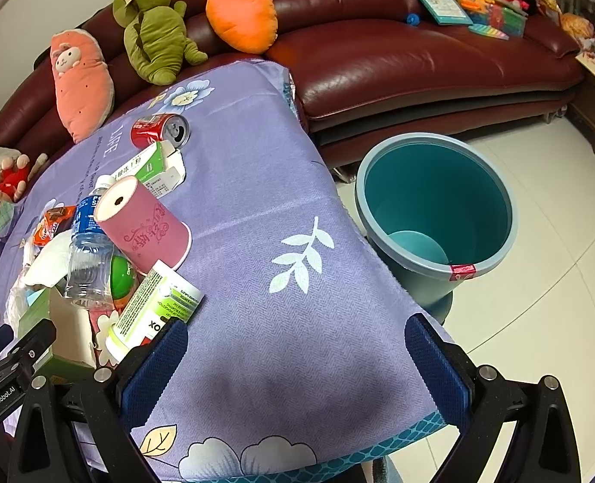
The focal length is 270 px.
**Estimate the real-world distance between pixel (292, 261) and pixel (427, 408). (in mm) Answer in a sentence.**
Pixel (292, 261) and pixel (427, 408) sit about 163 millimeters from each other.

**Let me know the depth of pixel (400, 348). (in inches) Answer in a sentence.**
Measured from the camera, pixel (400, 348) is 6.9 inches away.

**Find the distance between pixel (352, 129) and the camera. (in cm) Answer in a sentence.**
From the viewpoint of this photo, pixel (352, 129) is 65.0 centimeters away.

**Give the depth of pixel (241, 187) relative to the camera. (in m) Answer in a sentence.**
From where the picture was taken, pixel (241, 187) is about 0.277 meters away.

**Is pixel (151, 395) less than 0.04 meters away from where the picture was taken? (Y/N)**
N

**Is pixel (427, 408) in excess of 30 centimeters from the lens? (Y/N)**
N

